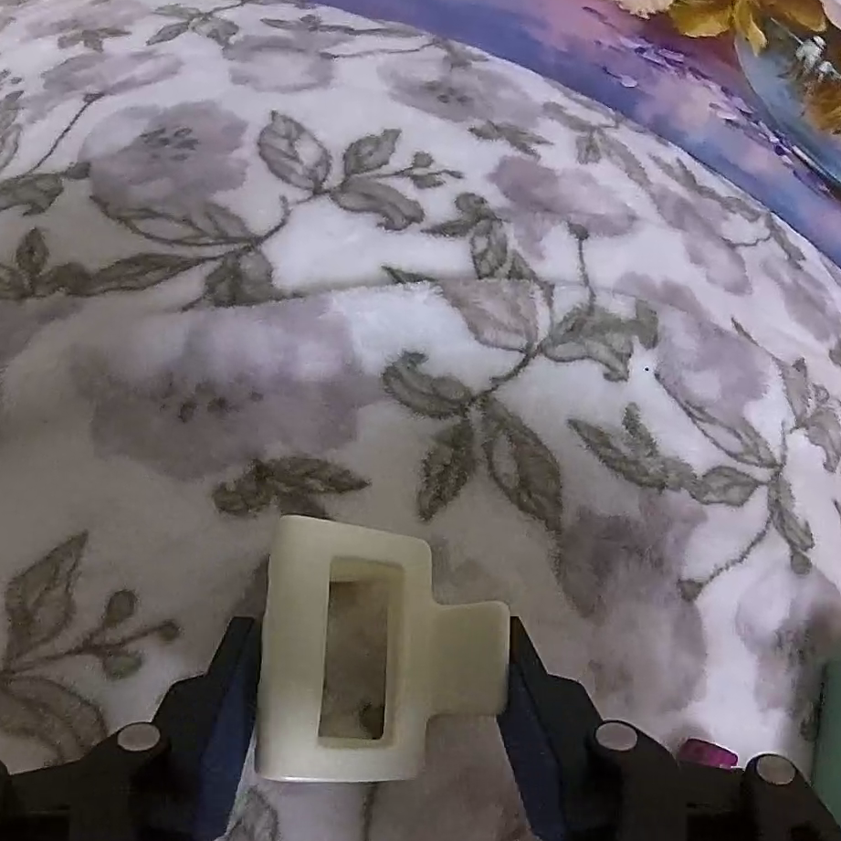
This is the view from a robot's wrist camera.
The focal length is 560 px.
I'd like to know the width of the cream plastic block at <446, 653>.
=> Somewhere near 46 millimetres.
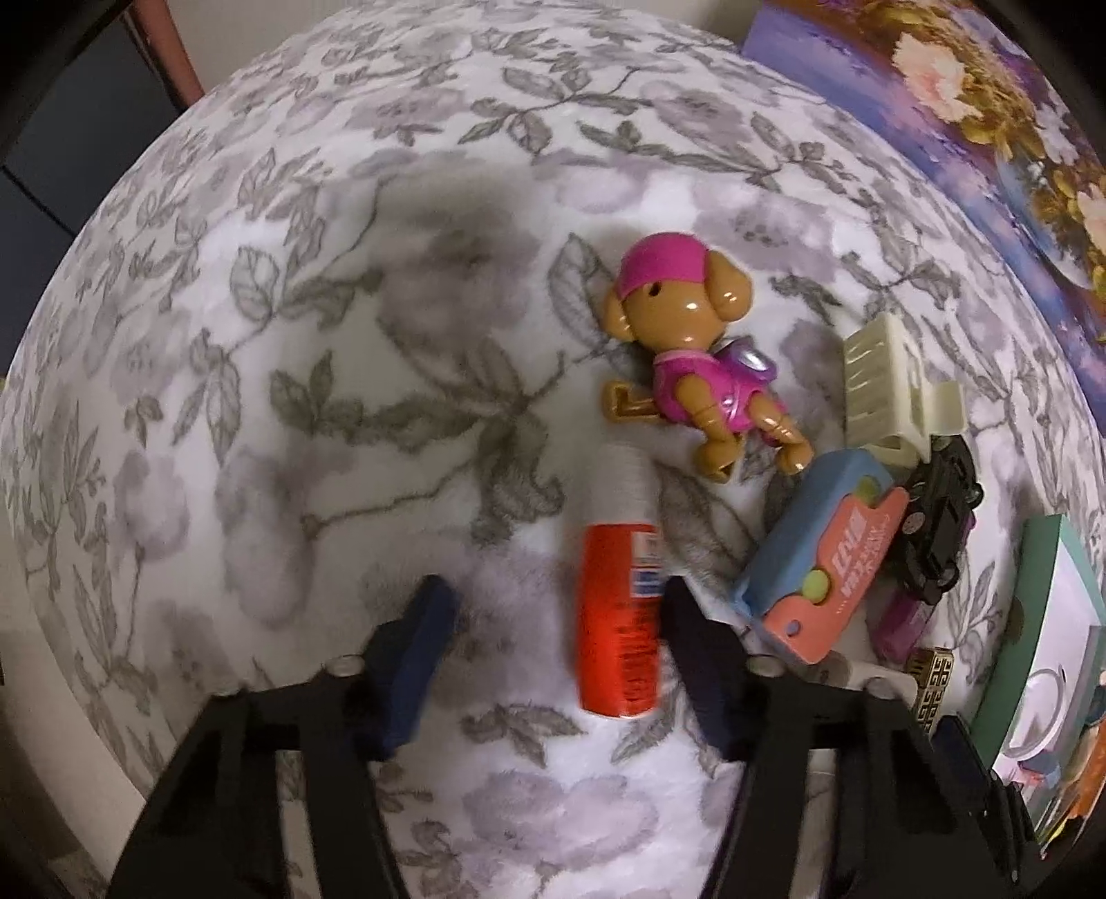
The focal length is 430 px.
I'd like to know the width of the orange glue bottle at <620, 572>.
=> Somewhere near 22 millimetres.
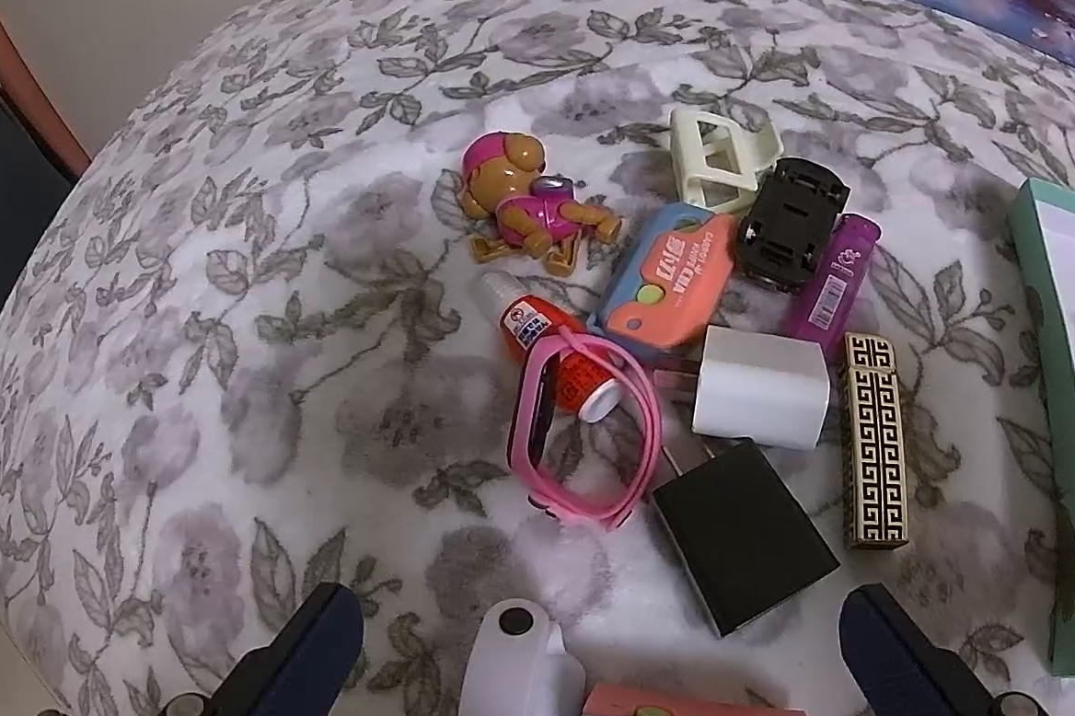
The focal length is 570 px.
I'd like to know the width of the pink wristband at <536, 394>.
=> Somewhere near 49 millimetres.
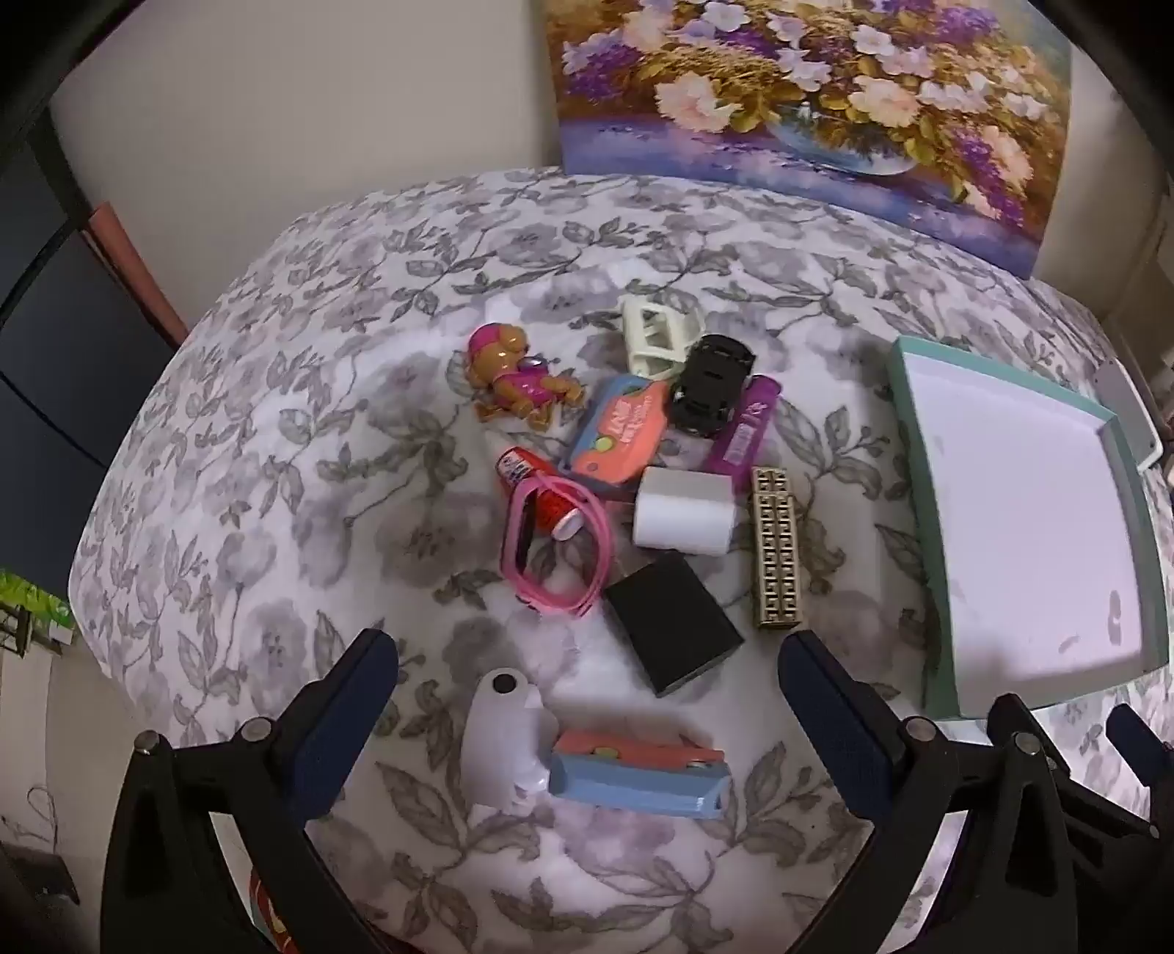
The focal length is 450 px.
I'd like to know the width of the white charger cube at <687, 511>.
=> Somewhere near 44 millimetres.
